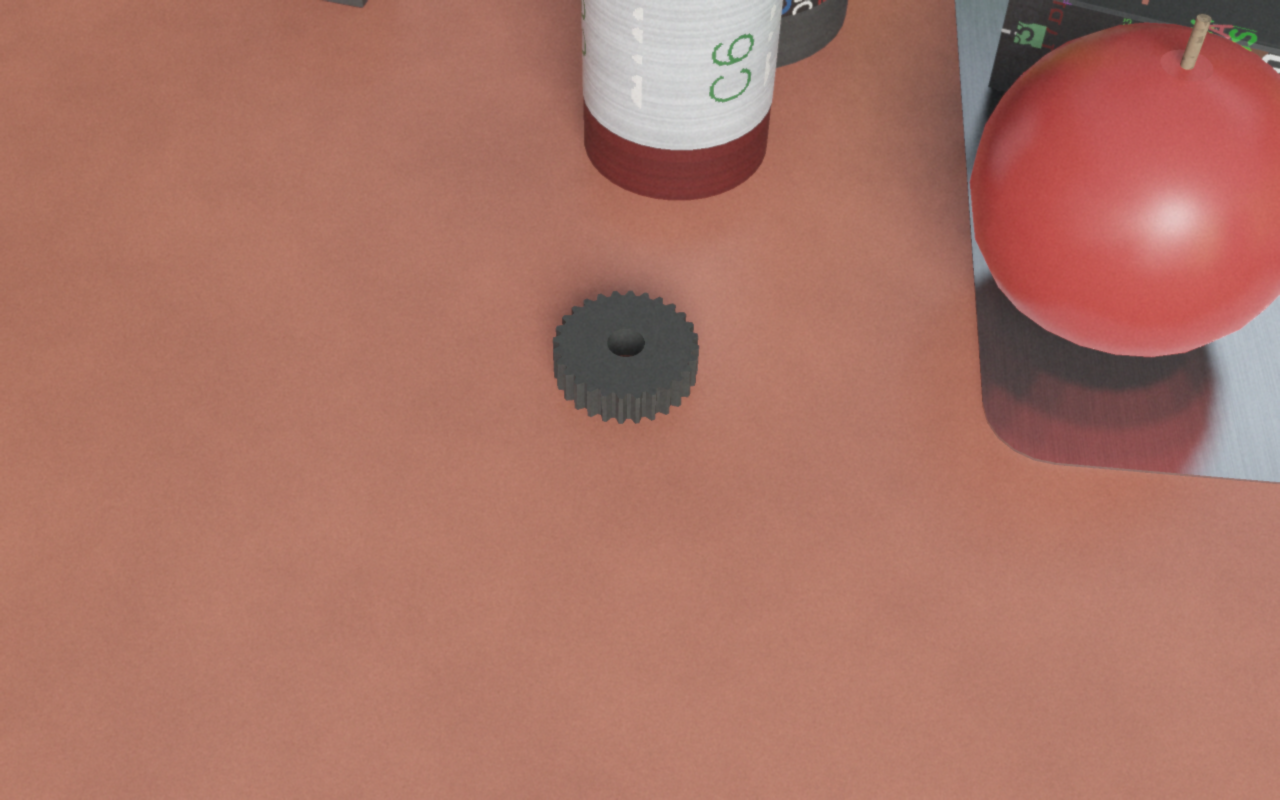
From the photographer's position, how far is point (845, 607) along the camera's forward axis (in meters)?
0.263

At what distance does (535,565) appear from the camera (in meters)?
0.268

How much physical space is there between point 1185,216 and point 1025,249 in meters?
0.030

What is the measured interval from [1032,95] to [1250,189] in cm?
4.3

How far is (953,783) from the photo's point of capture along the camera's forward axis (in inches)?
9.51

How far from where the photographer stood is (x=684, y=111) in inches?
12.32

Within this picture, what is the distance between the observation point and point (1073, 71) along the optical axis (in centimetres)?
27.3

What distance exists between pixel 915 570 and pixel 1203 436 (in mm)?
69

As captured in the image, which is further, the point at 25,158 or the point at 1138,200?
the point at 25,158

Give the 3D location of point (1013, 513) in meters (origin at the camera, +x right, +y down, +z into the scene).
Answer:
(0.071, 0.021, 0.277)

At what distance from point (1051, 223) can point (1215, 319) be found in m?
0.036

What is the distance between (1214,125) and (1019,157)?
0.112 ft

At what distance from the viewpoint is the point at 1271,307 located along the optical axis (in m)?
0.313

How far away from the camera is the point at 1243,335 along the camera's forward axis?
0.307 meters

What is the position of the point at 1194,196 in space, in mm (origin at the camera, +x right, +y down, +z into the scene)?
(98, -36, 258)

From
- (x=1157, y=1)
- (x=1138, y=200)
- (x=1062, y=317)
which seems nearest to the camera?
(x=1138, y=200)

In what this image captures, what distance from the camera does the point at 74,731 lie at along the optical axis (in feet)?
0.804

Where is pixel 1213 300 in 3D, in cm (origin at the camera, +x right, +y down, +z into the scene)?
(10.5, -1.8, 26.8)

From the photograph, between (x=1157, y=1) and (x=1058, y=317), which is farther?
(x=1157, y=1)

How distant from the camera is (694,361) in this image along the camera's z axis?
0.291 metres

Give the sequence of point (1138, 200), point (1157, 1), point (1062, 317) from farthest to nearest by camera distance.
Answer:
point (1157, 1), point (1062, 317), point (1138, 200)

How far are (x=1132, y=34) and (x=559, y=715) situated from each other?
164mm
